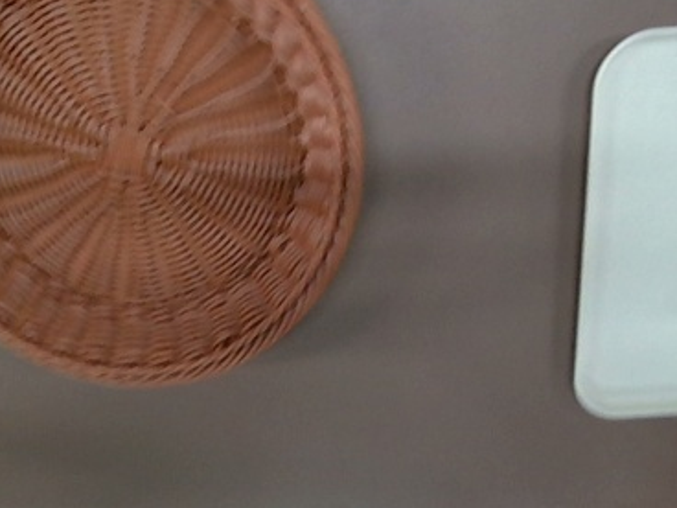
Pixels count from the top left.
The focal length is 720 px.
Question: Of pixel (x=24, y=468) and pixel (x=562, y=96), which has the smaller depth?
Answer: pixel (x=562, y=96)

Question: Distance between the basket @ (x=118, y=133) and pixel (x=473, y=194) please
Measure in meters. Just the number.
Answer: 0.235

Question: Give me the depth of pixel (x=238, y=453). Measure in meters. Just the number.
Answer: 0.543

